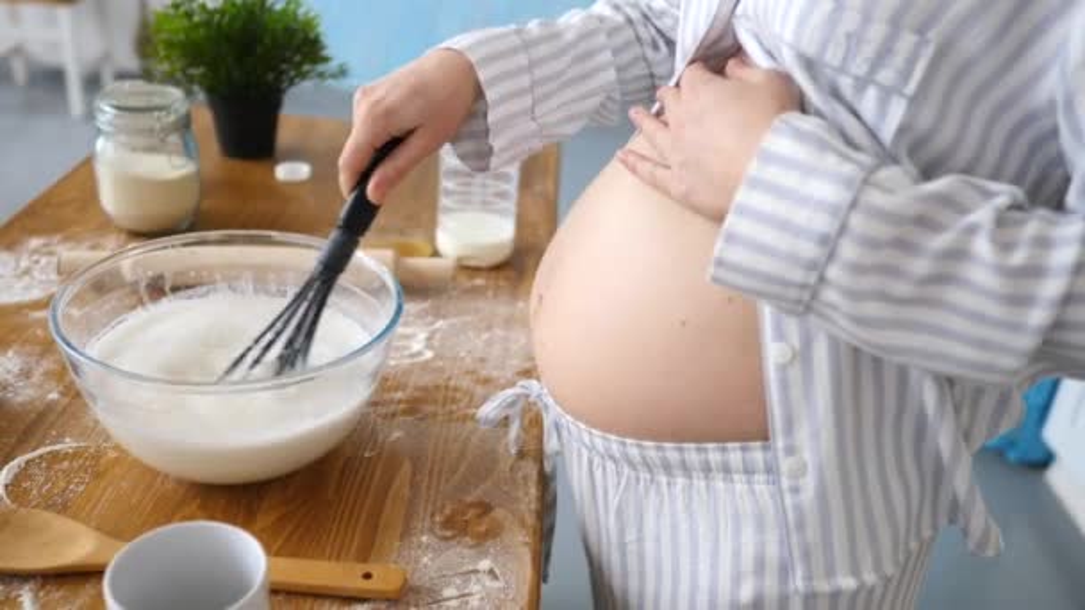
- Between the wooden rolling pin and the glass jar with lid, who has larger size in reality?
= wooden rolling pin
- How wide is the glass jar with lid, for grasping purposes (meters)? Leave out the unit.
= 0.10
- At what distance from the camera does the black whisk at (314, 286) appear (meters)? Leave out the unit.
= 1.14
- Could a parallel gripper set to 0.1 m close around the glass mixing bowl? Return a boolean.
= false
- The glass mixing bowl is how far from the camera (meters)? Leave out the unit.
= 1.06
